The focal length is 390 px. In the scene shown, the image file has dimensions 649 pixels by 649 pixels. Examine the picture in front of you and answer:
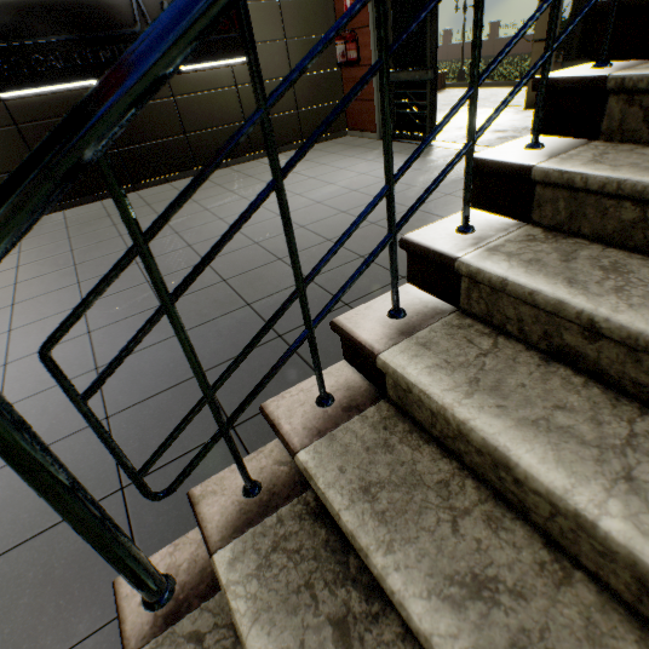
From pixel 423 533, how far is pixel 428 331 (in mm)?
511

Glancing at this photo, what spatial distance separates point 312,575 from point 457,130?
719 cm

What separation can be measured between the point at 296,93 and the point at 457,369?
23.3 ft

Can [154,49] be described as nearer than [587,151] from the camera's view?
Yes

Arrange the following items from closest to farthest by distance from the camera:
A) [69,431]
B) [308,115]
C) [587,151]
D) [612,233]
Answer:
[612,233] → [587,151] → [69,431] → [308,115]

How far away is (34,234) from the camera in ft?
16.2

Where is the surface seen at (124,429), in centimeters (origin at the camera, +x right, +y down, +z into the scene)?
(-98, 52, 195)

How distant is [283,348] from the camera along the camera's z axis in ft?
7.51

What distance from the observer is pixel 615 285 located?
84 centimetres

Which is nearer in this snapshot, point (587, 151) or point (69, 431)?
point (587, 151)

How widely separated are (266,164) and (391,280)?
19.7 feet

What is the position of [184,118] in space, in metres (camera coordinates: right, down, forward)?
(-2.12, -3.14, 6.01)

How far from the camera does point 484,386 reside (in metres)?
0.88

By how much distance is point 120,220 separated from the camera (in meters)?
4.90

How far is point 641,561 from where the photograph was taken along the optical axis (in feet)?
1.85

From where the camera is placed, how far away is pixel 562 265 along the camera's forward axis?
0.93 m

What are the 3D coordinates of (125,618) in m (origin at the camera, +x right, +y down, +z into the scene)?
(-0.55, 0.82, 1.10)

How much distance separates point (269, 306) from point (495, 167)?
1827 millimetres

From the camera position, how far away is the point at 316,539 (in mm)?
1011

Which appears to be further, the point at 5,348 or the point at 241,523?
the point at 5,348

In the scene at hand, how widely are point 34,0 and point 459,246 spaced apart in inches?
248

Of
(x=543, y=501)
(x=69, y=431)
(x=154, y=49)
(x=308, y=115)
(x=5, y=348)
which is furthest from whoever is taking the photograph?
(x=308, y=115)

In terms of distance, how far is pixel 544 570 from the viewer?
0.72m
